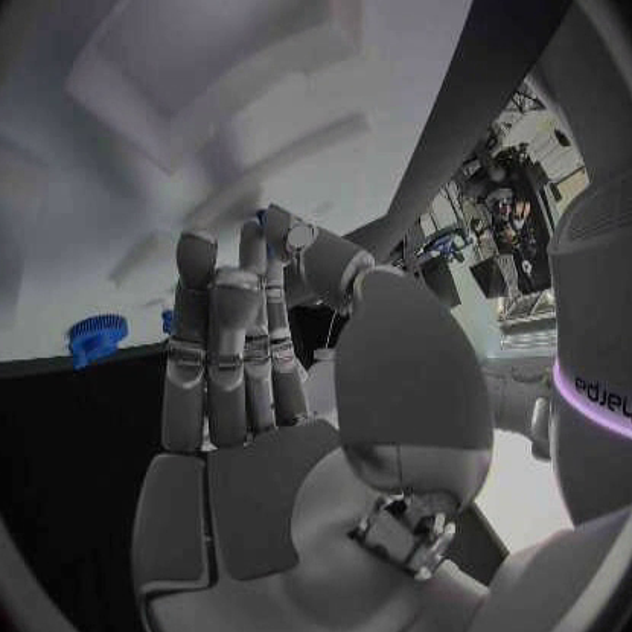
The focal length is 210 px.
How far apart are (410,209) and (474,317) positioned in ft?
12.248

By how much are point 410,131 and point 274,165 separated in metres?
0.091

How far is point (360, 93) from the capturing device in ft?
0.224

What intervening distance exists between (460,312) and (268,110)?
381.4 cm

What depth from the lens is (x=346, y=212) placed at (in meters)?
0.182

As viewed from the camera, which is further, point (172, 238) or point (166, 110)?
point (172, 238)

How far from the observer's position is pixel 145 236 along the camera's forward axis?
0.085m

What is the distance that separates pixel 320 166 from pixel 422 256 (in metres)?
1.412

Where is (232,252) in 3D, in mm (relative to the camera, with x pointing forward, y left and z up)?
(148, 65, 40)

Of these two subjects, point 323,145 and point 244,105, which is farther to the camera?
point 323,145

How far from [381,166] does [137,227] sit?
0.525 ft

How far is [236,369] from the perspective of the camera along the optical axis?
8.2cm

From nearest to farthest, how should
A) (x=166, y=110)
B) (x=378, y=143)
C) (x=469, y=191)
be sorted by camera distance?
(x=166, y=110)
(x=378, y=143)
(x=469, y=191)

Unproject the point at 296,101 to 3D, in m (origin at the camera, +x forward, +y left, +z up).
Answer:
(0.062, 0.007, 0.067)

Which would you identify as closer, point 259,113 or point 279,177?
point 259,113

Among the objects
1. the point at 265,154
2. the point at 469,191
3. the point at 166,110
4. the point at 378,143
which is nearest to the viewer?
the point at 166,110

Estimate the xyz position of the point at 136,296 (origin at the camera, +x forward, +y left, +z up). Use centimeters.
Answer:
(12.9, 14.8, 1.1)

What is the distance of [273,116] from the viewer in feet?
0.213

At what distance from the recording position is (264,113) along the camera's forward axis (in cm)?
6.2

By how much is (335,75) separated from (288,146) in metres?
0.035

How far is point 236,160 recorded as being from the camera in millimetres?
78

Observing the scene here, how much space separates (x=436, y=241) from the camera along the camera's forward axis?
1183mm

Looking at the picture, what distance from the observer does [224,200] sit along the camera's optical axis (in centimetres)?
9.4
